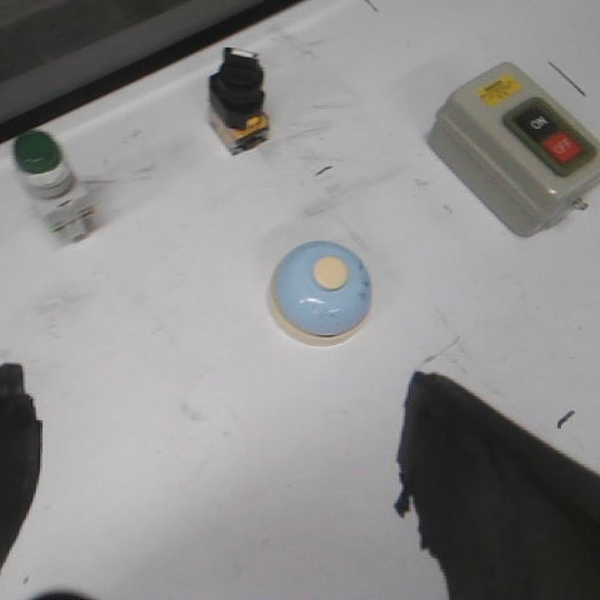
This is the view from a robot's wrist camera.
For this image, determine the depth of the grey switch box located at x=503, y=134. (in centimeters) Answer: 37.7 cm
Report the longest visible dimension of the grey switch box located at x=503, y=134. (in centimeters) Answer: 10.3 cm
